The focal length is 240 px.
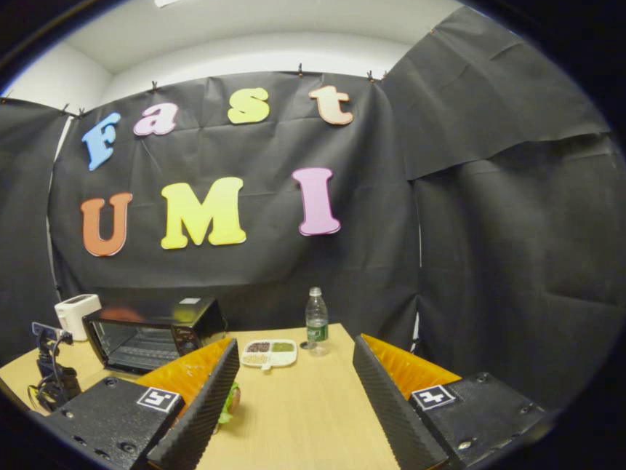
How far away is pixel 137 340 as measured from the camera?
0.505 meters

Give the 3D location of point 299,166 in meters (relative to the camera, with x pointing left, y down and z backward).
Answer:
(0.052, -0.315, -0.921)

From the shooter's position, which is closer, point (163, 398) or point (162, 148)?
point (163, 398)

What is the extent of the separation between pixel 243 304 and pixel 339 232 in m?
0.500

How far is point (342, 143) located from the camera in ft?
3.059

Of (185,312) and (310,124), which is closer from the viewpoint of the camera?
(185,312)

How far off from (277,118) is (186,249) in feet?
2.453

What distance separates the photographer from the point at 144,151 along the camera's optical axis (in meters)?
0.798

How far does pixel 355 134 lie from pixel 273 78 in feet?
1.837

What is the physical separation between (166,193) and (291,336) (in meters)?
0.806

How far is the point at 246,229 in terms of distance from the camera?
877mm

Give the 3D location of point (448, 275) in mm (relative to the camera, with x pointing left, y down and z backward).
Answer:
(-511, 160, -759)

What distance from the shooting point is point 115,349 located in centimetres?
40.7

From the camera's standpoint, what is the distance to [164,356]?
46.2 centimetres

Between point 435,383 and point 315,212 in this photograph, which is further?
point 315,212

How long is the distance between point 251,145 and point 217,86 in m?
0.476

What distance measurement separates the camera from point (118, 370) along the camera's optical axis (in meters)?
0.334

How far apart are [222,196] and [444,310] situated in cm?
101.1

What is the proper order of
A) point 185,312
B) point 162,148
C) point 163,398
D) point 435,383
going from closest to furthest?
point 163,398 < point 435,383 < point 185,312 < point 162,148

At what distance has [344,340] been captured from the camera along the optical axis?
2.160ft

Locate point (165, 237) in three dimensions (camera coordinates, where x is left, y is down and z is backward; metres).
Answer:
(0.597, 0.003, -0.818)

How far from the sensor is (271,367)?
50.8 cm

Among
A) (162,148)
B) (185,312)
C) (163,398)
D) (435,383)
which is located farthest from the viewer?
(162,148)
